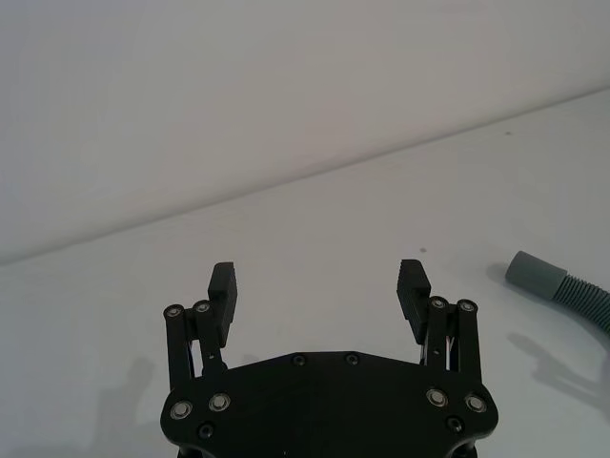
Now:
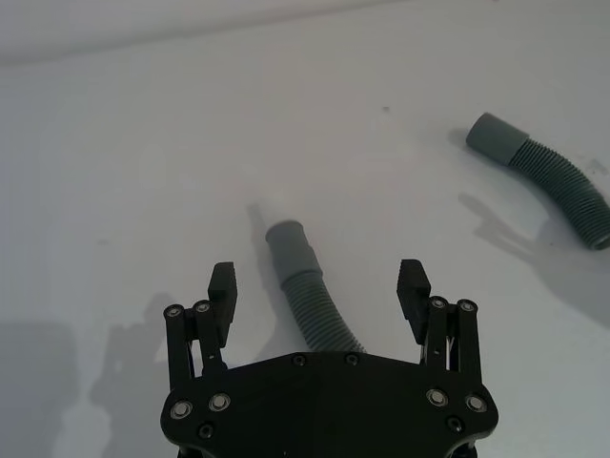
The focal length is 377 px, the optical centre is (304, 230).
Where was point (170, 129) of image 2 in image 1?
hidden
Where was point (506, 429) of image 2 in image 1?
out of view
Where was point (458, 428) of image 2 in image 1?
on the gripper
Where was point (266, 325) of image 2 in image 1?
out of view
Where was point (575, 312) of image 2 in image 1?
out of view
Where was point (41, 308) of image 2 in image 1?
out of view
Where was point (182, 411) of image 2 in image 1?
on the gripper
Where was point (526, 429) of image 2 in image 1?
out of view
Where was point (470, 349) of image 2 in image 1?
on the gripper
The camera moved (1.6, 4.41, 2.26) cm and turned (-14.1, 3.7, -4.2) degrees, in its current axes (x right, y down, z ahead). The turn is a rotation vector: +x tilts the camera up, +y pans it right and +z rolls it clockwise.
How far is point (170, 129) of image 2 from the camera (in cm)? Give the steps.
In image 1: hidden, so can't triangulate
Depth ≈ 28.9 cm
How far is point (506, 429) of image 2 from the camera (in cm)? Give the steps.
In image 1: out of view, so can't triangulate
Depth ≈ 19.9 cm
